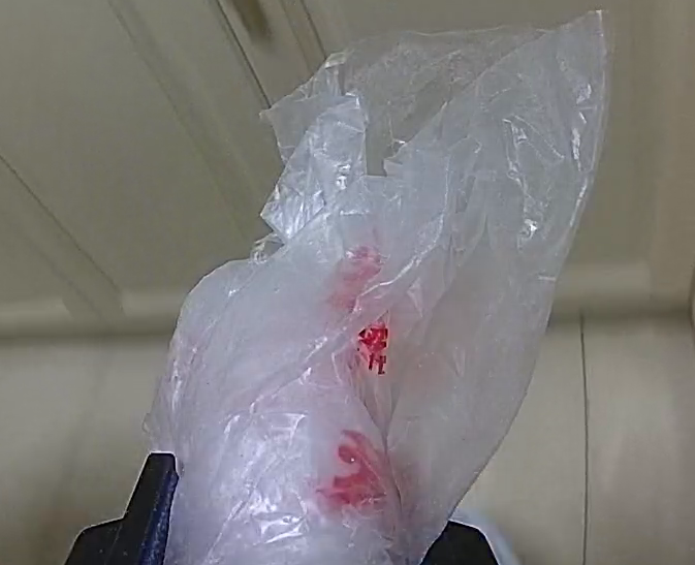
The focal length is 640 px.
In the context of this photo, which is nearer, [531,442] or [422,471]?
[422,471]

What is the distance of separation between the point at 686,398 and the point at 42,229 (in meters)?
0.89

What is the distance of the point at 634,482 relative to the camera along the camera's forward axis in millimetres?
707

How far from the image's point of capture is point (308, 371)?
103 mm

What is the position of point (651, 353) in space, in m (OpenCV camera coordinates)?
(0.415, 0.091, 0.796)

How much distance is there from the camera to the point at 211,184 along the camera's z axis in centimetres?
68.5

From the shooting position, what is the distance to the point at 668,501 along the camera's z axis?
0.68 meters

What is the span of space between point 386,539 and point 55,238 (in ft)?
2.70

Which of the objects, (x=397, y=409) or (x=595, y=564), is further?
(x=595, y=564)

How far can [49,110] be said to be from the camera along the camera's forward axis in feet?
1.98

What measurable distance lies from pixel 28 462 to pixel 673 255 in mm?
1032

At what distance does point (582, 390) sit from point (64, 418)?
826 mm

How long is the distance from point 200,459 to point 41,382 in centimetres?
110.5

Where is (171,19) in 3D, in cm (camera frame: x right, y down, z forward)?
(-14.6, -23.0, 50.5)

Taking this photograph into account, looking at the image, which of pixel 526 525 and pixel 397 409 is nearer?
pixel 397 409

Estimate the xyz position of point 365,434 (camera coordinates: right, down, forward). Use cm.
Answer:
(0.3, 2.3, 9.7)

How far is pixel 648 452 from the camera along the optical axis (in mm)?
723

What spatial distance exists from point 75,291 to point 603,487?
79.8cm

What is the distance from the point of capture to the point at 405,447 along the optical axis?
101 millimetres

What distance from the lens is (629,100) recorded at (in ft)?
1.71

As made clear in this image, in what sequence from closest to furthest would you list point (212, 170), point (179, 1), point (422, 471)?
point (422, 471)
point (179, 1)
point (212, 170)

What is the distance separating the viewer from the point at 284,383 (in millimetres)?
103

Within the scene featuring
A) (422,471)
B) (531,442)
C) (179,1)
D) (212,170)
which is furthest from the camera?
(531,442)
